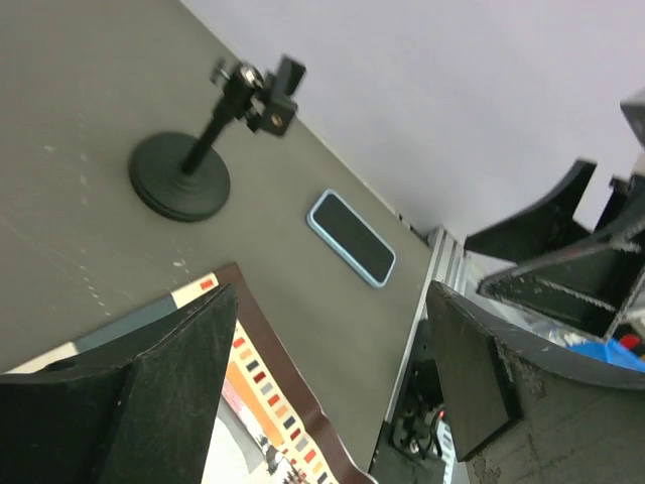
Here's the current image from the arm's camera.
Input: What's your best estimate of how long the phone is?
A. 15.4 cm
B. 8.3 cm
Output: A.
